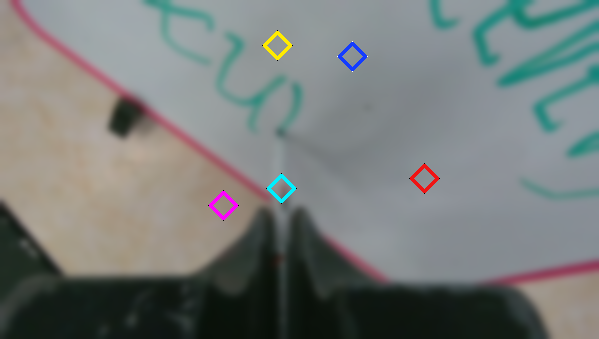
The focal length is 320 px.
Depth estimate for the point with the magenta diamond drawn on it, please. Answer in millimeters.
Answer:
258
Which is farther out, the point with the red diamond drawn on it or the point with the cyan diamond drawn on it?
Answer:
point with the red diamond drawn on it
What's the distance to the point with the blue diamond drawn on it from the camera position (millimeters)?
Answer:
135
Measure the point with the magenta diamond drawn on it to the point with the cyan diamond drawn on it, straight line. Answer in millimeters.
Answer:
129
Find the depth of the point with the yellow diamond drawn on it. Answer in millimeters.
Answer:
145
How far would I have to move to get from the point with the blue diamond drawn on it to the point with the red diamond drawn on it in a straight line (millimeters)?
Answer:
74
